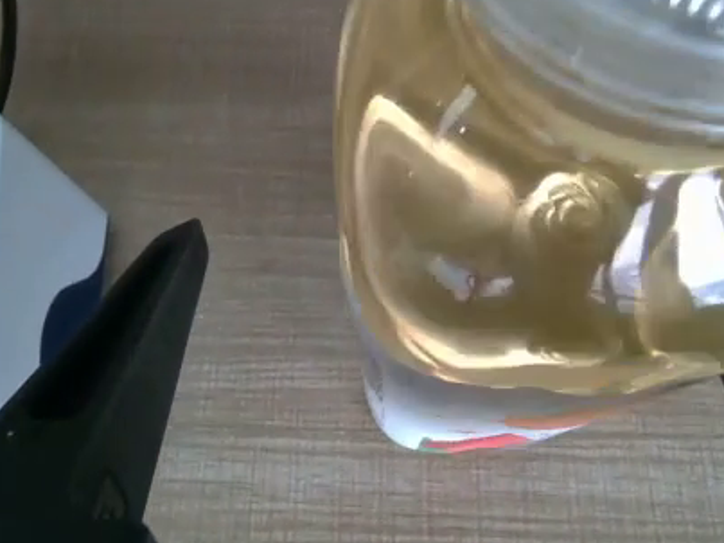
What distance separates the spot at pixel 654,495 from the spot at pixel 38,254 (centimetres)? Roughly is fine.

20 cm

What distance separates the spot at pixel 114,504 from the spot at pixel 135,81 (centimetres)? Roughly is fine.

21 cm

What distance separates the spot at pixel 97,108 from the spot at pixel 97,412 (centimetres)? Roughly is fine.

19 cm

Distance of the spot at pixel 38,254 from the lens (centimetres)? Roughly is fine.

17 cm

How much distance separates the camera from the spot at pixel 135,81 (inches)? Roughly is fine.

10 in

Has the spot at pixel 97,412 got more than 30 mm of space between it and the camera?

yes

